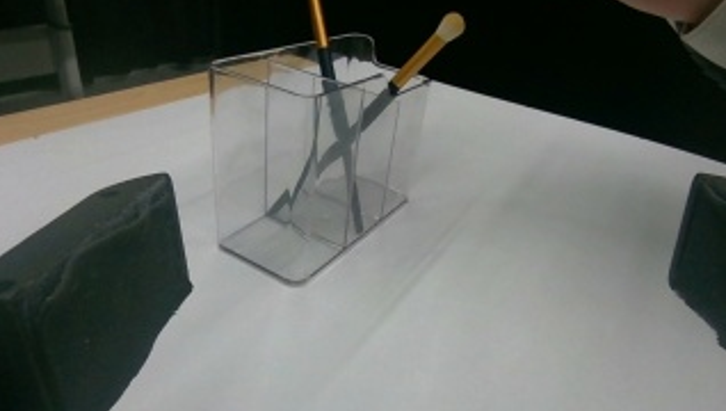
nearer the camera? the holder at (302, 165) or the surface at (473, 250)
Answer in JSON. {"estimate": "holder at (302, 165)"}
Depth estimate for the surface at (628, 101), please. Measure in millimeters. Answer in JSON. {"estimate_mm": 639}
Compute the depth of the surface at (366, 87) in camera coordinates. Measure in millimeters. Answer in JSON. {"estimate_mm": 237}
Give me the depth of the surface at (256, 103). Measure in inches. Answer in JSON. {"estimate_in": 8.8}
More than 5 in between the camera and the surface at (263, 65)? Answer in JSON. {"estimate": true}
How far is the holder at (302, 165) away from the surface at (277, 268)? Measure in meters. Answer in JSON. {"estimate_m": 0.064}
